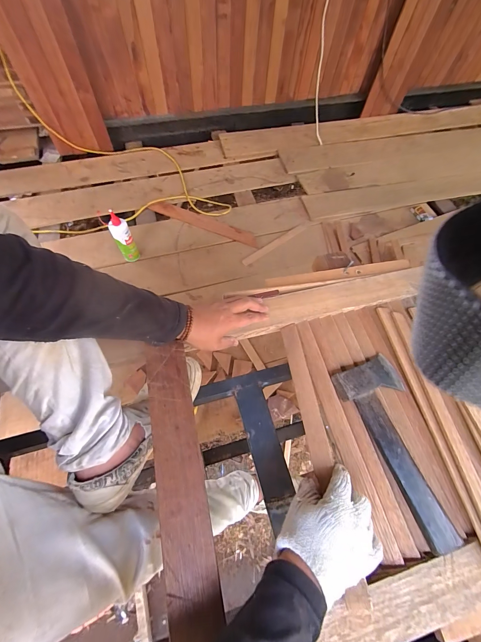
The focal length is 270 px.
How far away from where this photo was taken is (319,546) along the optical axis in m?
0.305

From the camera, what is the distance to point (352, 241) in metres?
1.267

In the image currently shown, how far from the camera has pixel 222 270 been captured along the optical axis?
115.1 centimetres

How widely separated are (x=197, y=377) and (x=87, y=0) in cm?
145.4

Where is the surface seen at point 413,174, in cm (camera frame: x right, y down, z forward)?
(92.8, -78.6, 147.8)

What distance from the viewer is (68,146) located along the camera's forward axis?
1354 mm

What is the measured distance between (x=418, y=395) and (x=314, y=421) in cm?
18.9

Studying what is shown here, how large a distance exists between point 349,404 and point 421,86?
2142 millimetres

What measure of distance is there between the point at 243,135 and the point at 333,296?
142.6 cm

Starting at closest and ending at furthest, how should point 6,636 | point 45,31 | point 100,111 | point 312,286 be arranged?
point 6,636 → point 312,286 → point 45,31 → point 100,111

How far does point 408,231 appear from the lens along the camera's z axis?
1280mm

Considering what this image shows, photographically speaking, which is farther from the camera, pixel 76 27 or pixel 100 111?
pixel 100 111

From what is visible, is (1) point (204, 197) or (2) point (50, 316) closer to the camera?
(2) point (50, 316)

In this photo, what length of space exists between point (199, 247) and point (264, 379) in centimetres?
79.3

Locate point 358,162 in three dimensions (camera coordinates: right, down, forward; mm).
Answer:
(632, -847, 1474)

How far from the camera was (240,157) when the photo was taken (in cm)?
147.5

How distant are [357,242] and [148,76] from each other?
1245mm

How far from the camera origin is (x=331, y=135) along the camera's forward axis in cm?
159.6

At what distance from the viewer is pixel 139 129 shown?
1455 millimetres

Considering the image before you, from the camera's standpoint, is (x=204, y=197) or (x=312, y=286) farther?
(x=204, y=197)

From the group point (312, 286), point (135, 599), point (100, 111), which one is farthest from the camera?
point (100, 111)

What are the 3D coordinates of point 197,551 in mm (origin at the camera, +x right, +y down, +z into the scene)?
(-55, 293, 349)

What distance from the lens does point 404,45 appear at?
1.379m
